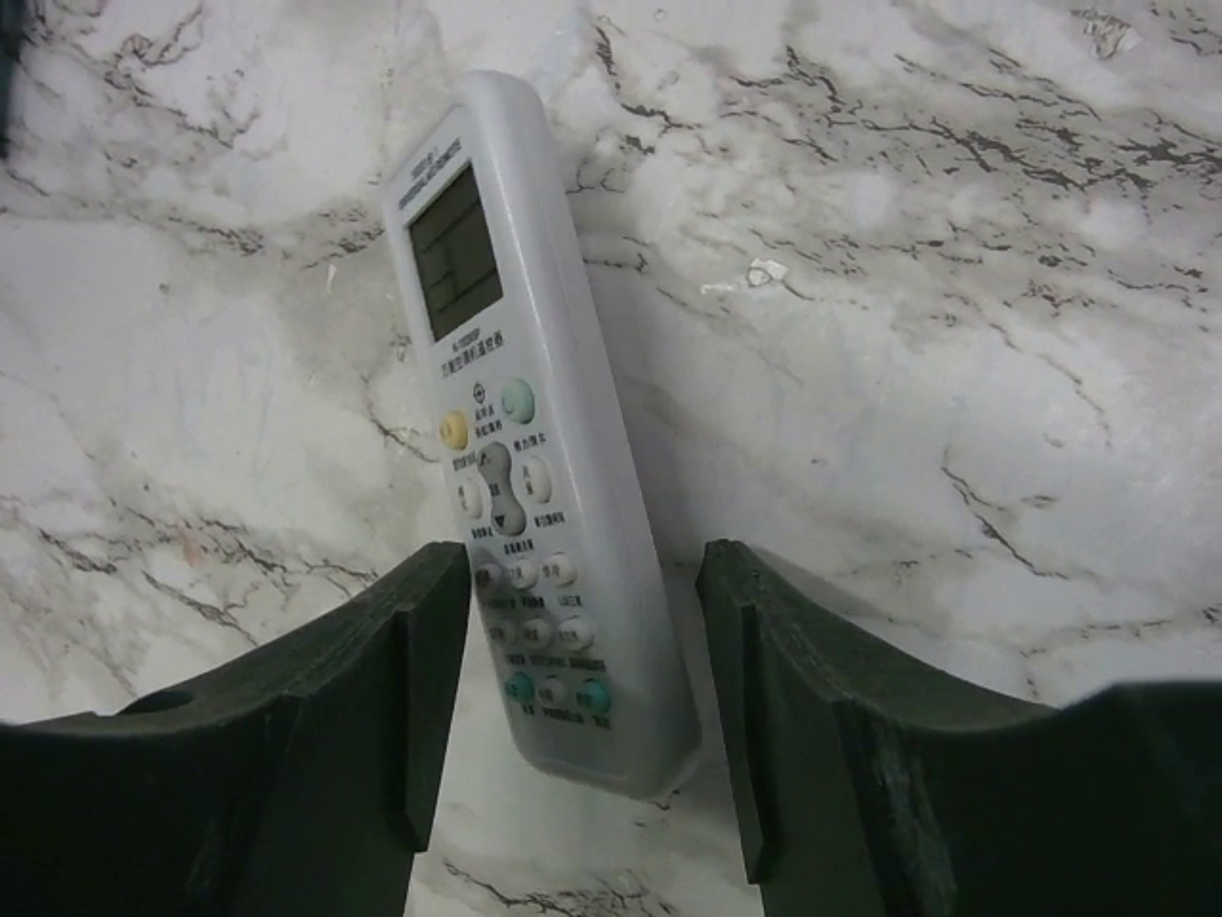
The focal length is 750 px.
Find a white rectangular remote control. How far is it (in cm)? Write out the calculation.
Pixel: (541, 472)
Edges: (449, 110), (620, 792)
Span in pixels = √((620 - 449)² + (792 - 110)²) = 703 px
Physical span ≈ 12.3 cm
Distance from the camera = focal length × physical span / span in pixels = 750 × 12.3 / 703 = 13.1 cm
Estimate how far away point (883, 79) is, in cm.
13.8
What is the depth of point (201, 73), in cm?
18.6
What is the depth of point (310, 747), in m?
0.07
